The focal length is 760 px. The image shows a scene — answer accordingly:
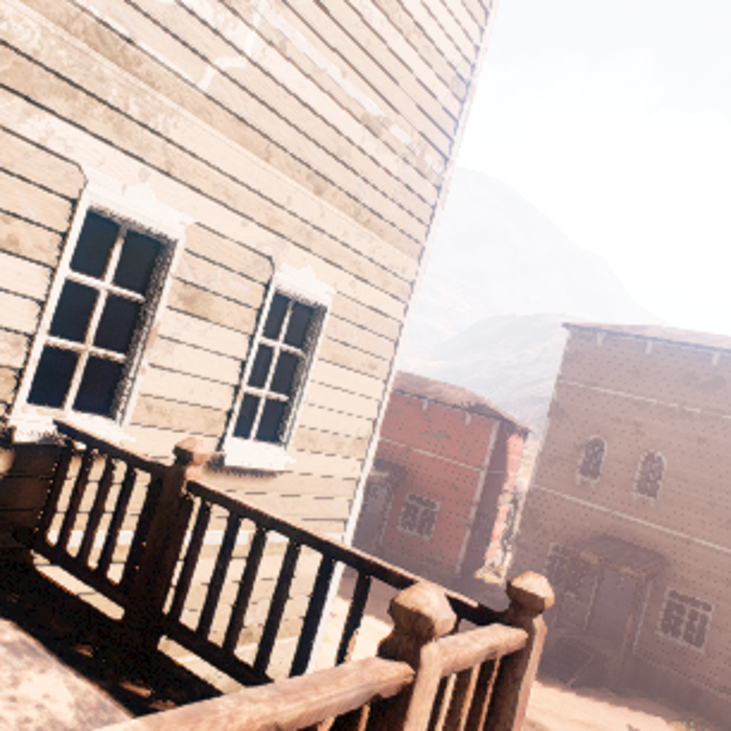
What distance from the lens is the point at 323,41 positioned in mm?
6126

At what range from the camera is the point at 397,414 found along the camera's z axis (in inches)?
1254

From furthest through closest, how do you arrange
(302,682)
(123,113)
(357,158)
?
(357,158)
(123,113)
(302,682)

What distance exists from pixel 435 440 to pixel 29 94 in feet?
91.6

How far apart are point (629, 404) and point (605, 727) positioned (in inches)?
425

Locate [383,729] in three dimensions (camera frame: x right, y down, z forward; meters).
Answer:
(0.04, 1.00, 2.23)

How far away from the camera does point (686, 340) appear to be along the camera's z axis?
27.3 metres

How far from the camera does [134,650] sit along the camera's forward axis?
156 inches

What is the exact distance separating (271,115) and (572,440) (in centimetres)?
2497

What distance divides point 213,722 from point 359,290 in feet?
19.9

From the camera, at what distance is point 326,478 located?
301 inches

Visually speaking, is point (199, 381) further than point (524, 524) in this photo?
No

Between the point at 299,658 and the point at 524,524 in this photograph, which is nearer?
the point at 299,658

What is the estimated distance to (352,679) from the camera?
77.7 inches

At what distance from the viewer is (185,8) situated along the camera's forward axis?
483 centimetres

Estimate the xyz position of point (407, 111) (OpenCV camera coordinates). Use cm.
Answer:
(39, -251, 741)

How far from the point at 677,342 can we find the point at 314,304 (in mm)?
23018

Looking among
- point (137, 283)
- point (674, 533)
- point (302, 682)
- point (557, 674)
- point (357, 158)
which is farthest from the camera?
point (674, 533)

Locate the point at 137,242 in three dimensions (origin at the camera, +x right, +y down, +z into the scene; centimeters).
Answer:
(-327, -177, 1051)

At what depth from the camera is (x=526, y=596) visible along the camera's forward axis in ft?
10.2

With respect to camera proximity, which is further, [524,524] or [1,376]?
[524,524]

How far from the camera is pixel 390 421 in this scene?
31928mm

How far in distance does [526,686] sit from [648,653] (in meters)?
25.6
